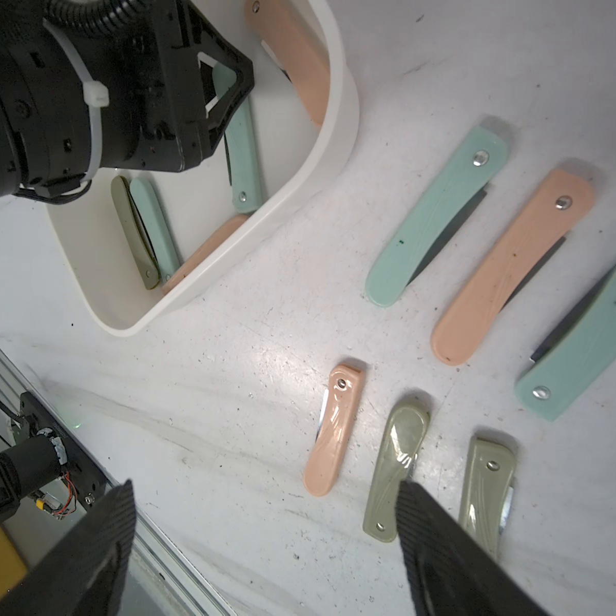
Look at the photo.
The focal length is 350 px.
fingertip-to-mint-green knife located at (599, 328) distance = 16.7 centimeters
